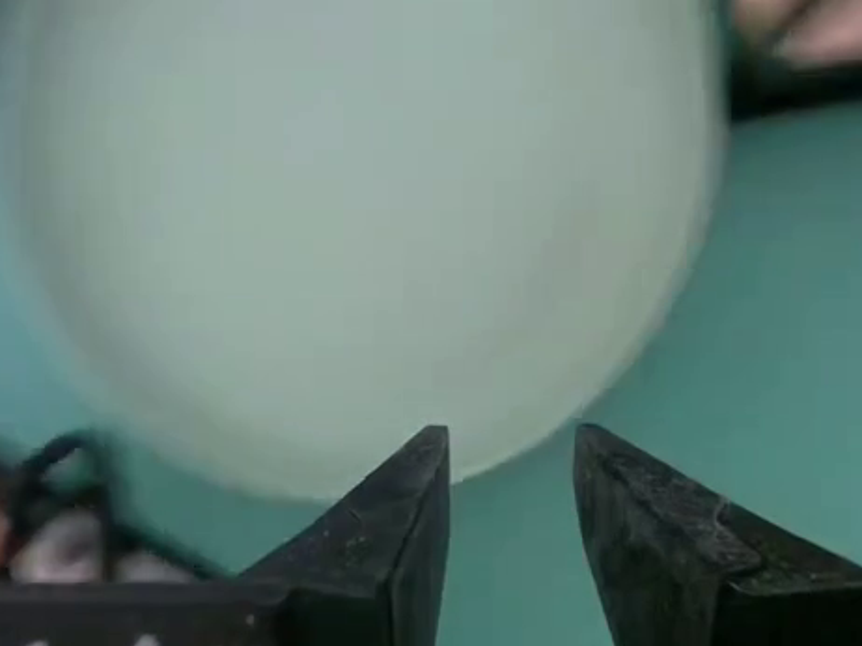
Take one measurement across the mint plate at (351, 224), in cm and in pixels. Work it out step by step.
Real size ≈ 19.9 cm
Edges: (19, 250), (696, 250)
Size in pixels = 696 - 19 = 677 px
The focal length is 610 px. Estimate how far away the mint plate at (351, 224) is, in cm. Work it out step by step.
Depth = focal length * real size / size in pixels = 610 * 19.9 / 677 = 17.9 cm
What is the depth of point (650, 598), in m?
0.073
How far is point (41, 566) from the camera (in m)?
0.182
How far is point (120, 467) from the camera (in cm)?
18.8
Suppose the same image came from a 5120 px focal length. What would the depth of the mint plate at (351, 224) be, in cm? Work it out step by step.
Depth = focal length * real size / size in pixels = 5120 * 19.9 / 677 = 150.5 cm
